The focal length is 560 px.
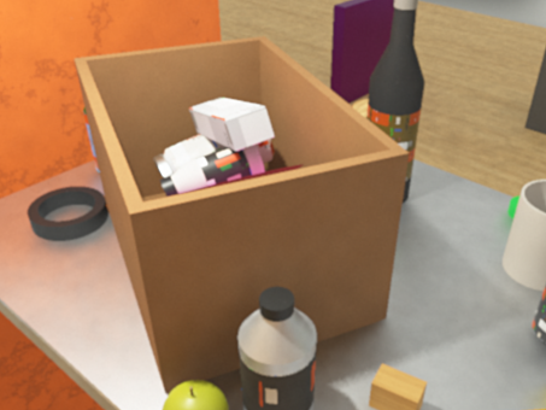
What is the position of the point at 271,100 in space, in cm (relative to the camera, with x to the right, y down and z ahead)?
(-0.1, -15.0, 81.9)

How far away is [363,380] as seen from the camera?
1.901 ft

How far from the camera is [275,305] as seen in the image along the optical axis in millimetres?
472

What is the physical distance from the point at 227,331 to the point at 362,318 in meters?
0.164

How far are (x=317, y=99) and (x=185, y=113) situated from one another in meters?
0.239

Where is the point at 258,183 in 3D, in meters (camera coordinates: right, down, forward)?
(-0.012, -0.018, 0.487)

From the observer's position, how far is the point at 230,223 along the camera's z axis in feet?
1.622

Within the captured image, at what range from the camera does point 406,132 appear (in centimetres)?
78.0

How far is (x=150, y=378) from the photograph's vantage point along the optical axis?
0.591 metres

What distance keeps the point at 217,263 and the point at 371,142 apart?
0.198 metres

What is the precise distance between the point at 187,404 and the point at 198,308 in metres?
0.086

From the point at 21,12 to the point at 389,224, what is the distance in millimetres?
668

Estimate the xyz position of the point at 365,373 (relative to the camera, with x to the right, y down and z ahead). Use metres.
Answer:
(0.098, 0.178, 0.587)

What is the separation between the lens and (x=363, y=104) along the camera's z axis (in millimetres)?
912

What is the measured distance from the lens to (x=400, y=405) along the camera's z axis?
0.527m

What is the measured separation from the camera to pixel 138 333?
644 mm

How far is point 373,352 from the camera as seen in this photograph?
61.0 cm
